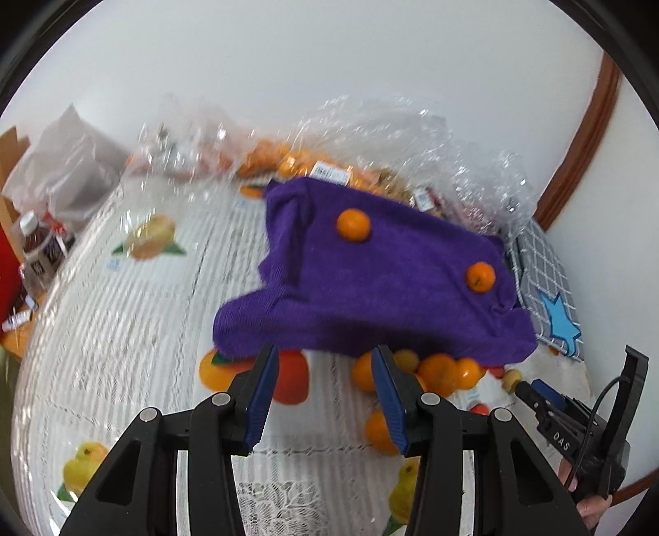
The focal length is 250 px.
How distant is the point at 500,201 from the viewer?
14.02 inches

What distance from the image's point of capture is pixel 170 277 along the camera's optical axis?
20.3 centimetres

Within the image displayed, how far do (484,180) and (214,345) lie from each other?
1.557ft

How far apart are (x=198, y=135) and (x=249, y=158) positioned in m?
0.087

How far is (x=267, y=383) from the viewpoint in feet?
0.291

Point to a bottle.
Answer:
(37,243)

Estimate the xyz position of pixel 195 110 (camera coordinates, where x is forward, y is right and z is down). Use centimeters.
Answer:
(24.6, -17.5, -23.4)

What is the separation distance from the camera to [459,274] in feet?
1.058

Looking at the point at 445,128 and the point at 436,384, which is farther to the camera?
the point at 445,128

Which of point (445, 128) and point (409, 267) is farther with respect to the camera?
point (445, 128)

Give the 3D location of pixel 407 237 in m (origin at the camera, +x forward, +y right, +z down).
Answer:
(0.343, 0.117, -0.068)

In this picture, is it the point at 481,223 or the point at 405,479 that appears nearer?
the point at 405,479

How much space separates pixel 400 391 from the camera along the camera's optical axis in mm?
79

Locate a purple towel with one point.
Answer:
(371,289)

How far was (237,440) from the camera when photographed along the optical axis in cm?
6.1

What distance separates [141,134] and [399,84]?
1.382 ft

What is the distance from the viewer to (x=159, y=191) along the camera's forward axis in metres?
0.238

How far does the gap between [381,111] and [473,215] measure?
0.246 m

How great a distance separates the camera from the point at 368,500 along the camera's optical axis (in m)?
0.131
